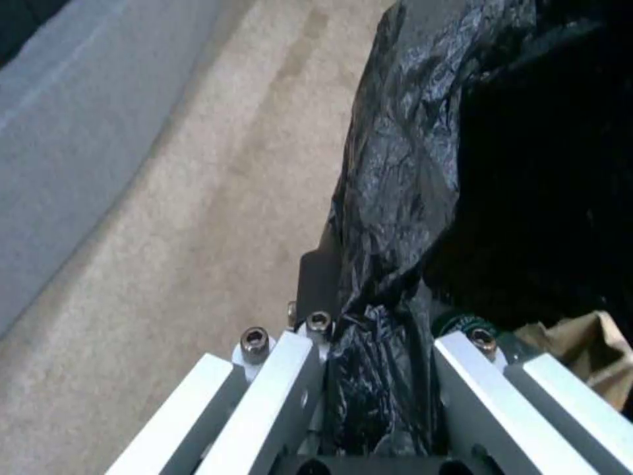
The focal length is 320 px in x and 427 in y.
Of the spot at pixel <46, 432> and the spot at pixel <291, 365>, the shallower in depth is the spot at pixel <291, 365>.
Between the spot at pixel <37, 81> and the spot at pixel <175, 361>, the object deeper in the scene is the spot at pixel <175, 361>.
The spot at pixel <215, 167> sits 529 millimeters from the camera.
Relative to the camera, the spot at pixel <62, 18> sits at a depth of 339 millimeters.
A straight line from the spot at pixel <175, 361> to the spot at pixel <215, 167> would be 238 millimeters long.
